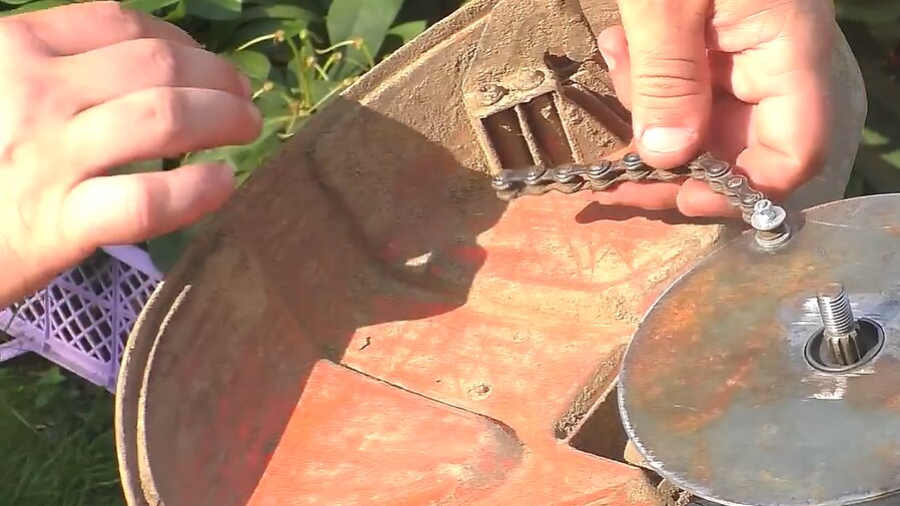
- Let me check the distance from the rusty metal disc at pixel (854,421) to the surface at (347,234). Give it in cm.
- 36.1 centimeters
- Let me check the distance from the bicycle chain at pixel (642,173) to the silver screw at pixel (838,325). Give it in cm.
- 19.0 centimeters
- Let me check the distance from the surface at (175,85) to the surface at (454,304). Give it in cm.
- 22.1 centimeters
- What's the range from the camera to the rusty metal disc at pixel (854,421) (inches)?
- 27.9 inches
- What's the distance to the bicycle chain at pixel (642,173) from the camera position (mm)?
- 893 millimeters
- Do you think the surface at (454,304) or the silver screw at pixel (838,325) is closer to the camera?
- the silver screw at pixel (838,325)
